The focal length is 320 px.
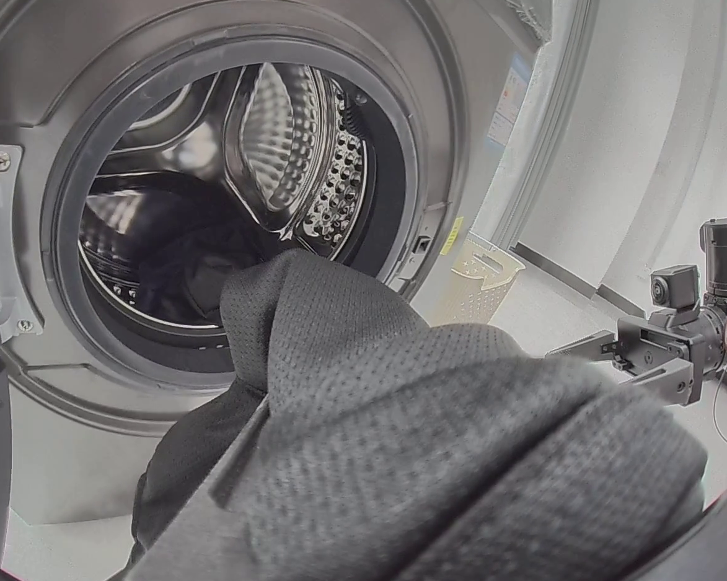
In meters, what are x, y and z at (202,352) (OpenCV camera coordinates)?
(-0.160, 0.069, 0.305)

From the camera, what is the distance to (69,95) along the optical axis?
9.6cm

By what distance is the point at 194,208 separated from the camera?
0.456m

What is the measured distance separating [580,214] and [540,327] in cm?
119.8

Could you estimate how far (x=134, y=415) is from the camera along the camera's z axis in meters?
0.254

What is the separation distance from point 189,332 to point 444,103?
1.113ft

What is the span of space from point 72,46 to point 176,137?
1.051 feet

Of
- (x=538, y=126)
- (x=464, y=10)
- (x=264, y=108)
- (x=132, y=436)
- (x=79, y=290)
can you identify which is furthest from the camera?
(x=538, y=126)

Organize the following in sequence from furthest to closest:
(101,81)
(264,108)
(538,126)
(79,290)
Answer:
(538,126), (264,108), (79,290), (101,81)

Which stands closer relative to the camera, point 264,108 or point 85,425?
point 85,425

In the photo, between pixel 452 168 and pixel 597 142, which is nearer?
pixel 452 168

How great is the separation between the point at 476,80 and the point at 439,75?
5.5 cm

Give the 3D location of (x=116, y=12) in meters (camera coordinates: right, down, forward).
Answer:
(-0.114, -0.127, 0.085)

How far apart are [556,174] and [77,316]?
267.4cm

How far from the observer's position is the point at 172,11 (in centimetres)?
10.2

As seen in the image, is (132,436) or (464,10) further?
(132,436)

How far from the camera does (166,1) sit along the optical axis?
0.317 ft

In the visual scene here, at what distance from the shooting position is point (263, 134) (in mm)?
459

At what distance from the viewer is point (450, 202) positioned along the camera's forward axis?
360mm

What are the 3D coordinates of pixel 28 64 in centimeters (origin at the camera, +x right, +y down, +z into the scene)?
(-15.3, -9.7, 7.3)

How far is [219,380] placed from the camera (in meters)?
0.300

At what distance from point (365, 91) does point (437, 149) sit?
0.389 ft

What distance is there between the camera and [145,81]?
4.50 inches
